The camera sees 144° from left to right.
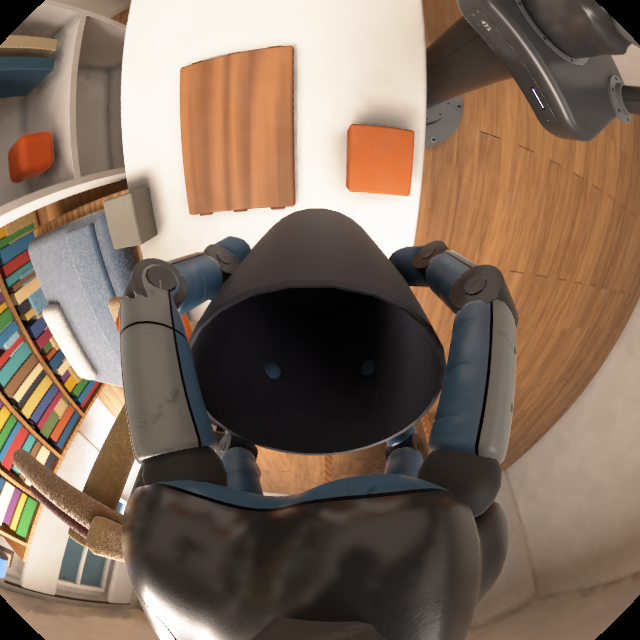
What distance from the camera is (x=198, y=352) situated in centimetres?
9.2

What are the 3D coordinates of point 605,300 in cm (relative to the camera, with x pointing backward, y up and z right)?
(-118.5, 16.9, 248.1)

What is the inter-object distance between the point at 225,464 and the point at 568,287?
6.897ft

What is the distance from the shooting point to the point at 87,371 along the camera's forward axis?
1.064m

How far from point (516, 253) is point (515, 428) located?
2.395 metres

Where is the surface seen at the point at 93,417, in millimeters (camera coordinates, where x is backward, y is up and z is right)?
(-1957, -1130, -2625)

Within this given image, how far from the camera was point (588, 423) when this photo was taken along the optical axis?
1.723 meters

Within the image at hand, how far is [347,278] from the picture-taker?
2.55 inches

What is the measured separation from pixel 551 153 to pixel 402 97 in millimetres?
1295

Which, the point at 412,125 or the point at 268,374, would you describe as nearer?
the point at 268,374

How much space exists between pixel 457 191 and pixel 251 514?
127.4cm

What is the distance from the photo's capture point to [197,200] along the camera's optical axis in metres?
0.363

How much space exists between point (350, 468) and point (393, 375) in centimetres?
297.5

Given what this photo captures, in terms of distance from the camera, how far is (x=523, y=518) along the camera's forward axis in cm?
231.5

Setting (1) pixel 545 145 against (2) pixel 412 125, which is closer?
(2) pixel 412 125

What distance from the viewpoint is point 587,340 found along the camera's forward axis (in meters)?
1.440

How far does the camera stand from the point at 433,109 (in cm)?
64.3

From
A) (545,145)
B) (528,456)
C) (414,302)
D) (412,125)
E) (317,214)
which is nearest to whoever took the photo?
(414,302)

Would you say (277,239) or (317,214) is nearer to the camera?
(277,239)

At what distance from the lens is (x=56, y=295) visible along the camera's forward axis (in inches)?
32.72

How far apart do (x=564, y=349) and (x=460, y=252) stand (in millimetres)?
1623

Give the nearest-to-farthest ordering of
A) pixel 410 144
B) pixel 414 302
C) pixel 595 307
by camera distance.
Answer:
pixel 414 302, pixel 410 144, pixel 595 307

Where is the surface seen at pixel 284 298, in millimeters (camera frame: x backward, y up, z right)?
(-201, 17, -28)
